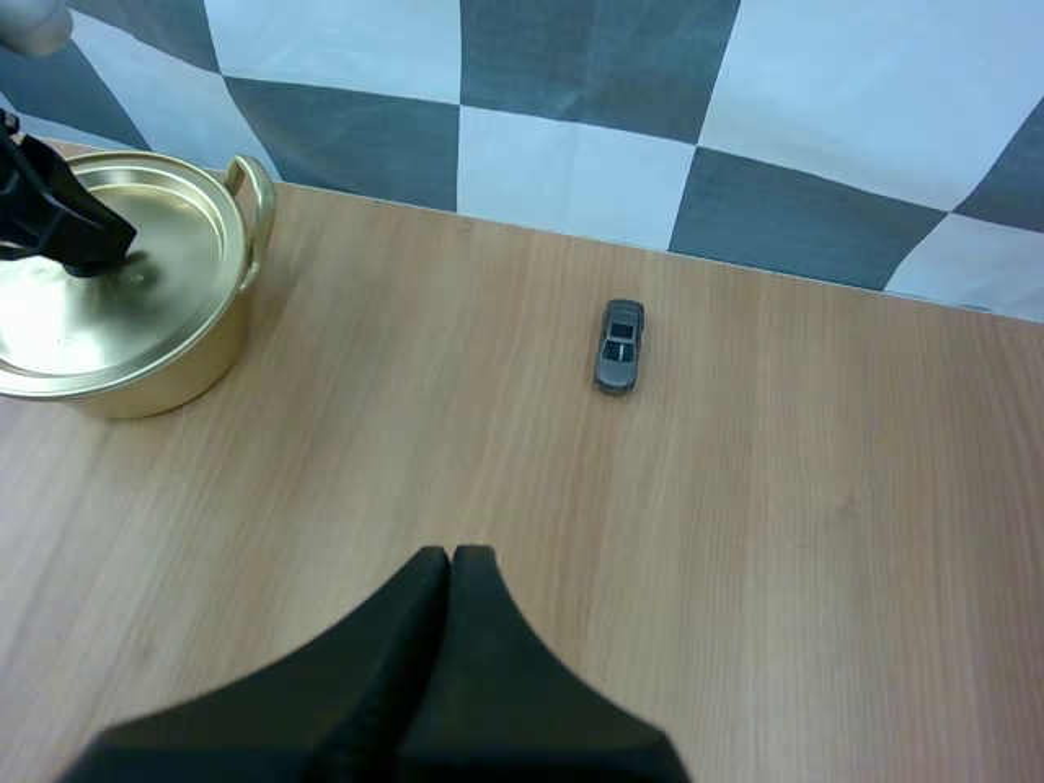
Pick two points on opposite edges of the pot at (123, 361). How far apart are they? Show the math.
True span ~ 16.5 cm
Opposite edges: (129, 417), (141, 152)
Apparent span = sqrt((141 - 129)**2 + (417 - 152)**2) = 265 px
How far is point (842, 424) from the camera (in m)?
0.403
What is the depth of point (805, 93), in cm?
35.2
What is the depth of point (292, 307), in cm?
42.8
